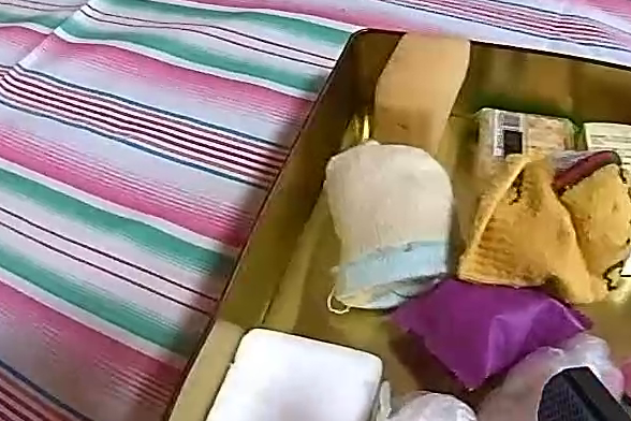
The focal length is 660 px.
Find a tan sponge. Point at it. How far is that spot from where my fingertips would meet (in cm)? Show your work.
Where the fingertips would meet: pixel (260, 347), depth: about 13.1 cm
Tan sponge: pixel (423, 86), depth: about 29.9 cm
Forward = object depth - fingertip depth = 29.9 - 13.1 = 16.8 cm
Right of the fingertips: about 7.6 cm
Down from the fingertips: about -7.6 cm
Total distance = sqrt(forward^2 + right^2 + down^2) = sqrt(16.8^2 + 7.6^2 + (-7.6)^2) = 19.9 cm
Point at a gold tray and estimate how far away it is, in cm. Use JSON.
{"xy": [299, 177], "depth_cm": 29.4}
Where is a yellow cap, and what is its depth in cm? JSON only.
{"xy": [557, 220], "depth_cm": 22.6}
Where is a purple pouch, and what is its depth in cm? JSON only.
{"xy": [482, 322], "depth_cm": 22.9}
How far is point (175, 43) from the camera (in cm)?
42.5
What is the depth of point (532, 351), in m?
0.228
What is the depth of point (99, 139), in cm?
37.7
